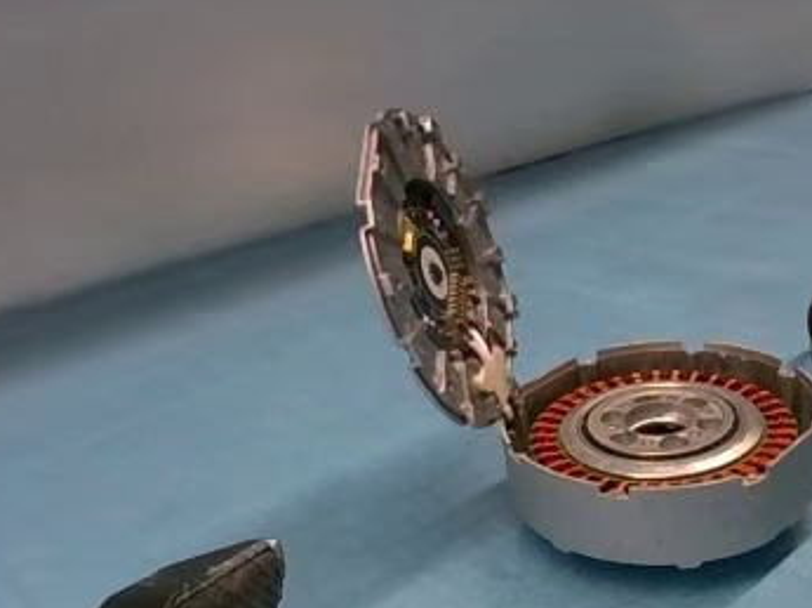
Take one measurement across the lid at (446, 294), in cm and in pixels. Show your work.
Actual size ~ 9.1 cm
Edge pixels: (383, 115), (491, 422)
Apparent size = sqrt((491 - 383)**2 + (422 - 115)**2) = 325 px
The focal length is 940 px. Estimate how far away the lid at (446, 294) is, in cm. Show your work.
Distance from the camera = focal length * actual size / apparent size = 940 * 9.1 / 325 = 26.3 cm
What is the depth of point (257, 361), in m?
0.42
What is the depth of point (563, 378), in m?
0.31
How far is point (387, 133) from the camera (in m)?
0.25
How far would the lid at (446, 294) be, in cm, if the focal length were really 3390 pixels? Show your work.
Distance from the camera = focal length * actual size / apparent size = 3390 * 9.1 / 325 = 94.9 cm
